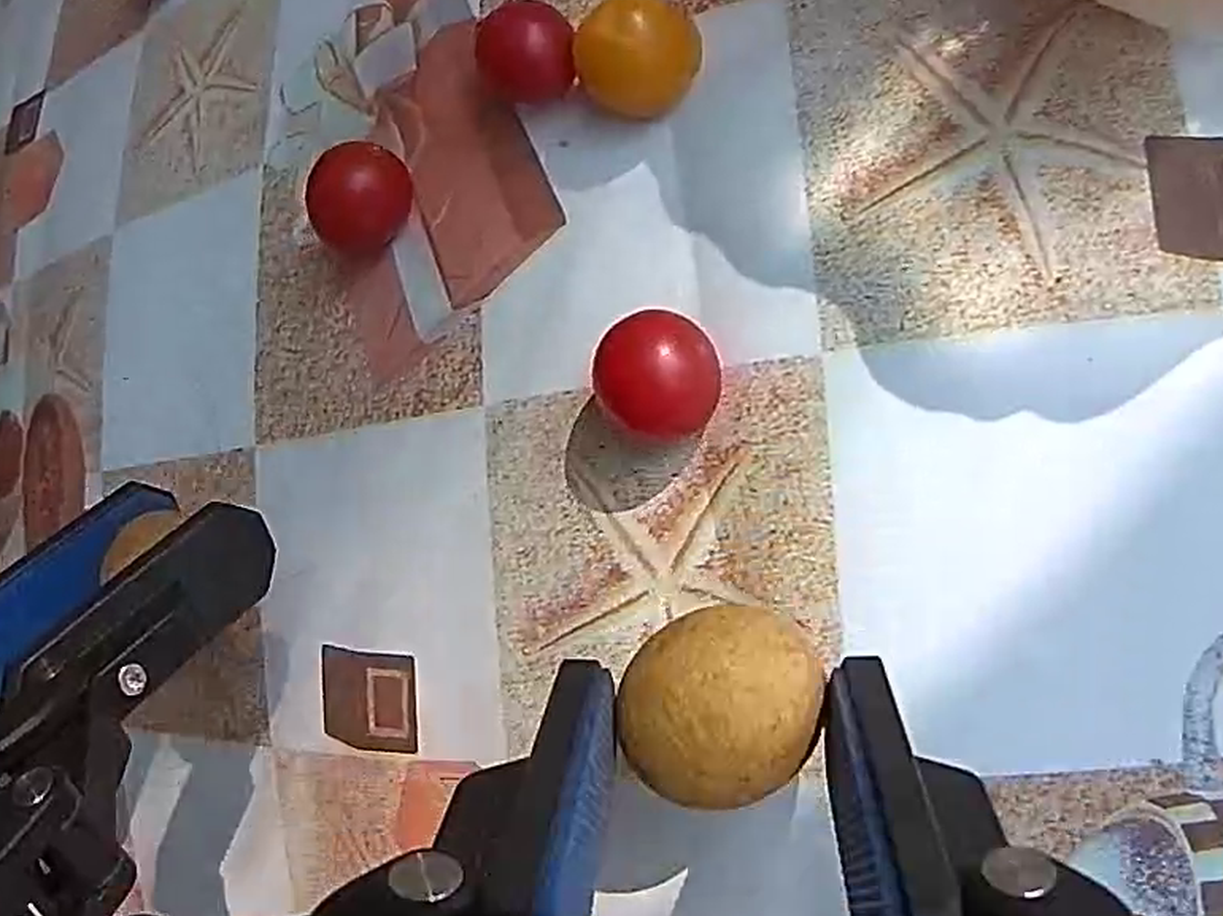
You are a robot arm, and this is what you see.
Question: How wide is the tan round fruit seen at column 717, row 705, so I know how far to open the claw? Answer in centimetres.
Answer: 2.5 centimeters

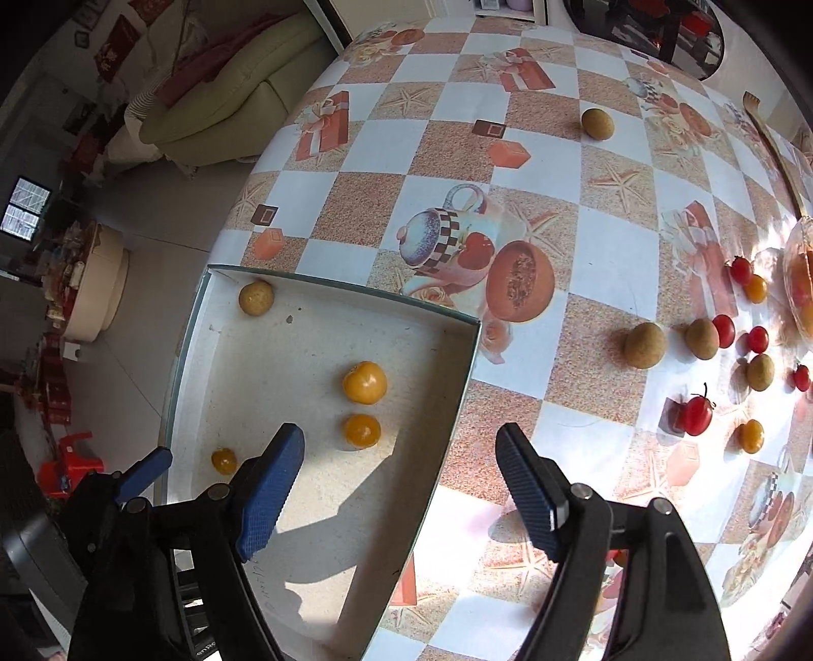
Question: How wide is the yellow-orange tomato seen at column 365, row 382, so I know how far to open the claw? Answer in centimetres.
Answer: 2.5 centimeters

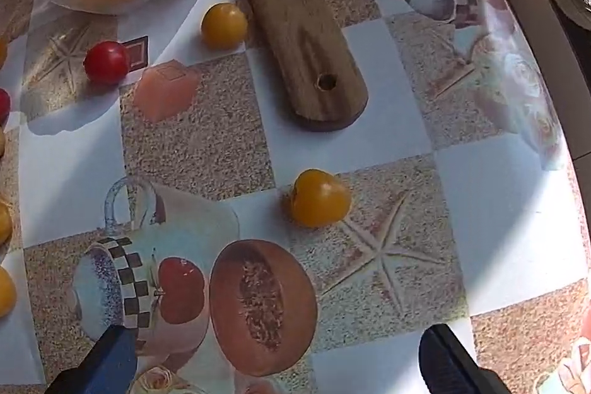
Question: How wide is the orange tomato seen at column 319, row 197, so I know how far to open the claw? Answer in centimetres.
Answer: 2.1 centimeters

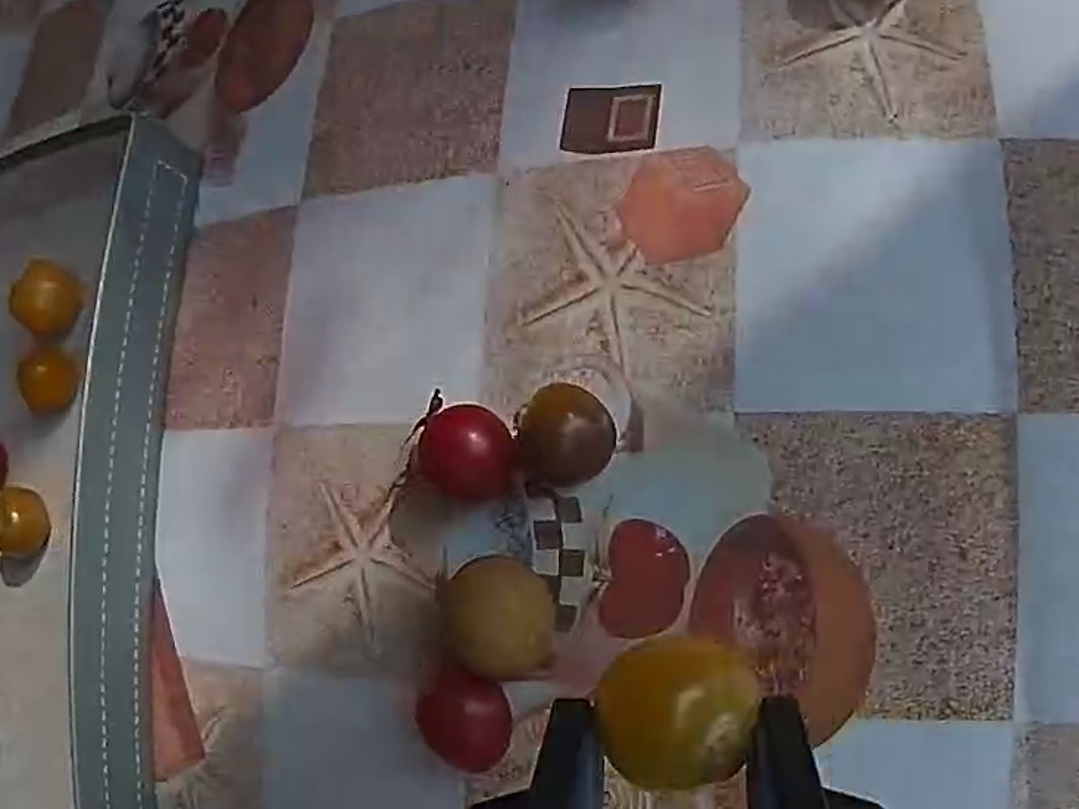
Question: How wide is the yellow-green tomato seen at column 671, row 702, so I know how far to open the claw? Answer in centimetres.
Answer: 2.1 centimeters

